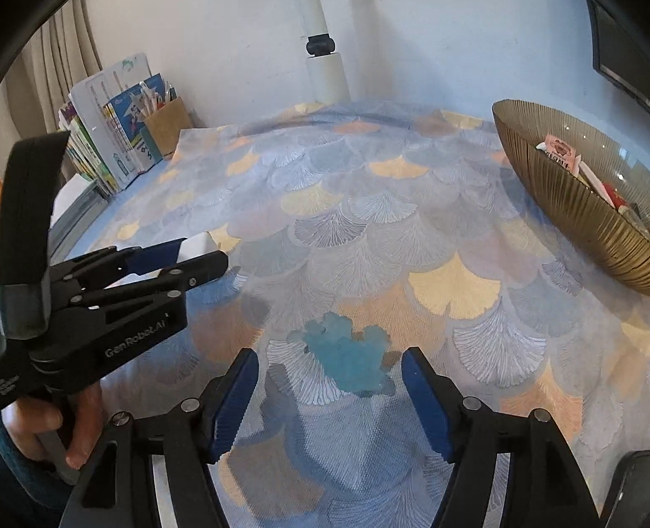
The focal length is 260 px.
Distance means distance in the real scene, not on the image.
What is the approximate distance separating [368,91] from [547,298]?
36.8cm

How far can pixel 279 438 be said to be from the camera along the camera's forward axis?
0.102 metres

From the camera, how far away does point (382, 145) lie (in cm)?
25.6

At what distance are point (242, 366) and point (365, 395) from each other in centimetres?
6.0

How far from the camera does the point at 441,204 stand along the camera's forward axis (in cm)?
18.8

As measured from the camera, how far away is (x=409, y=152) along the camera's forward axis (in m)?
0.251

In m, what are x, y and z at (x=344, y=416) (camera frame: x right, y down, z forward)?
(0.009, 0.071, 0.105)

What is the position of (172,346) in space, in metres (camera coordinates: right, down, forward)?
(-0.105, 0.054, 0.148)

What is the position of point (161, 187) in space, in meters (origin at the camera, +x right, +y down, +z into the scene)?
(-0.266, -0.131, 0.349)

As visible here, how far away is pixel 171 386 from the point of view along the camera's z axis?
0.128m

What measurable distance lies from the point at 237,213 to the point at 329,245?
108mm

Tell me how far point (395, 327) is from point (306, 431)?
70mm

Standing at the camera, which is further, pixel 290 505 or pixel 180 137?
pixel 180 137

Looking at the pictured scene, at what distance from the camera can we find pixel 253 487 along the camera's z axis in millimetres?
86

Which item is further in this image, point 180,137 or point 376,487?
point 180,137

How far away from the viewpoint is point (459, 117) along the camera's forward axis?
25.7 centimetres

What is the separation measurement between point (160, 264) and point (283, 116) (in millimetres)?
262

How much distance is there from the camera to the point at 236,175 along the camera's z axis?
286 mm

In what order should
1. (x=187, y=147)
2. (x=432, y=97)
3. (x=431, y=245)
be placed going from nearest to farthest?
(x=431, y=245), (x=432, y=97), (x=187, y=147)

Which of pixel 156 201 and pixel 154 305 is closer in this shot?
pixel 154 305

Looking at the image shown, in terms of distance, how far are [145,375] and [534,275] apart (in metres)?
0.273

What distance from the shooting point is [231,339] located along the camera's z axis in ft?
0.473

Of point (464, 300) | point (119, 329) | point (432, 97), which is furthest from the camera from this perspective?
point (432, 97)
